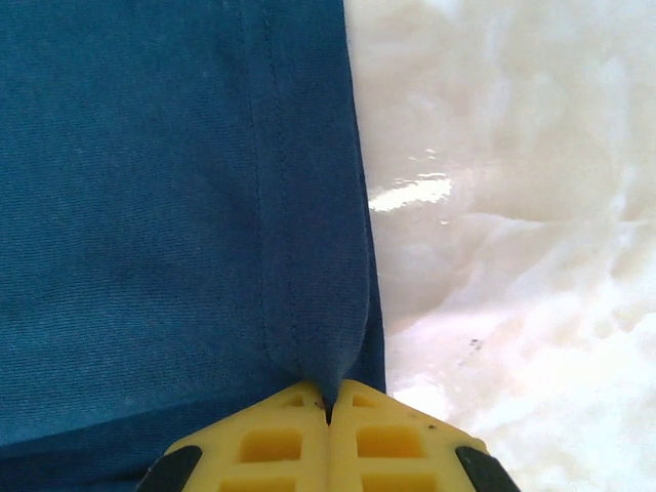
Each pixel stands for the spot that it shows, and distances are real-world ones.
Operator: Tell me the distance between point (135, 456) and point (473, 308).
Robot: 104 mm
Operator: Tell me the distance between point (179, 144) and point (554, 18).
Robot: 100 mm
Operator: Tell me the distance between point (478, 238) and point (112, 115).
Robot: 100 mm
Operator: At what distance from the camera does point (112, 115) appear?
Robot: 98 mm
